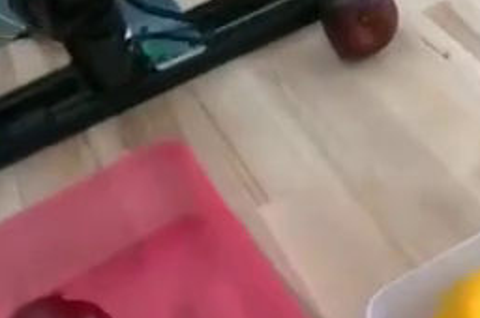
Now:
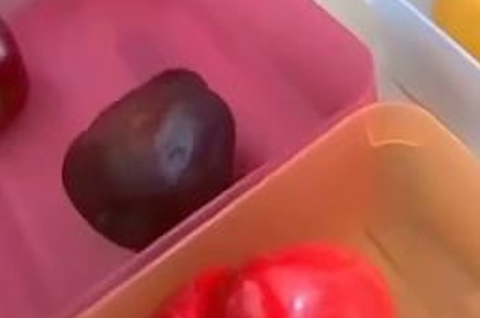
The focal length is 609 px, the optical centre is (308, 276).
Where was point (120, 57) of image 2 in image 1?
out of view
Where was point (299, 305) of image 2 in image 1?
out of view
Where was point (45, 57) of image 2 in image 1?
[115, 310]
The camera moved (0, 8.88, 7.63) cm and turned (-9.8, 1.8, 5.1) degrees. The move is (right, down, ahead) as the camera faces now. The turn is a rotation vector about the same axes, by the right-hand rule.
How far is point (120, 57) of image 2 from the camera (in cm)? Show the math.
Same point in image 1: out of view, so can't triangulate
Estimated depth ≈ 33.1 cm
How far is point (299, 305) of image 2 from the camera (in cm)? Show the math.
Same point in image 1: out of view, so can't triangulate
Estimated depth ≈ 16.9 cm
